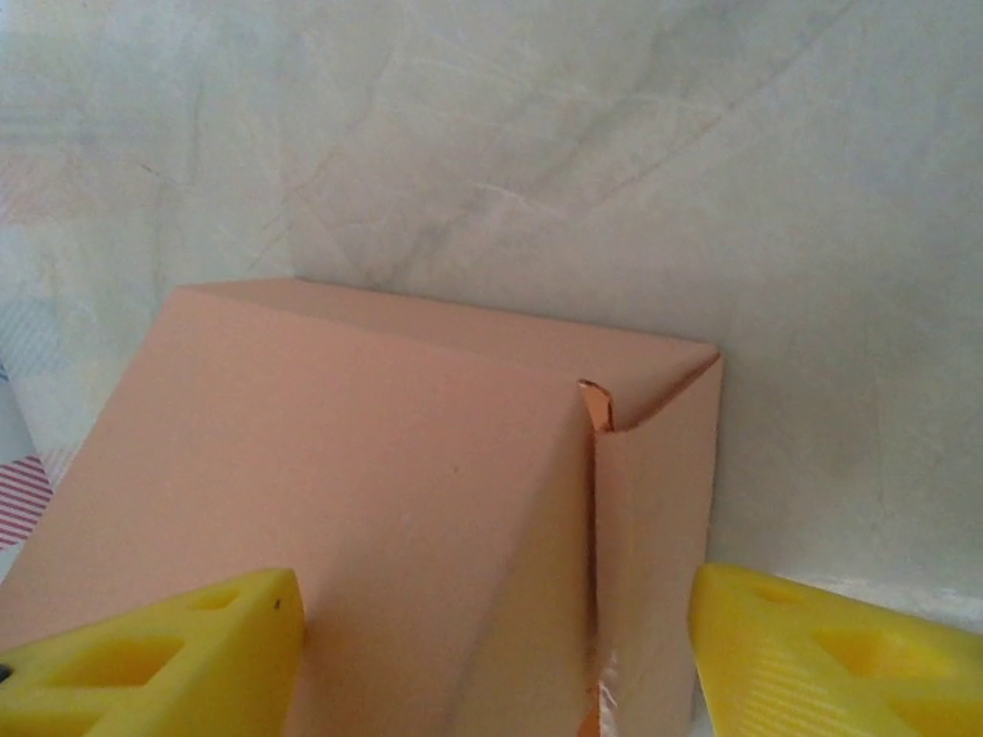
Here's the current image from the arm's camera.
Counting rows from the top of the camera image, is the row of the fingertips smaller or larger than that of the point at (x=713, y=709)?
smaller
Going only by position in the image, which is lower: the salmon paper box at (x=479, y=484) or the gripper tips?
the gripper tips
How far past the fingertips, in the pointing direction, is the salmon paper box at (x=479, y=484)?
0.6 centimeters
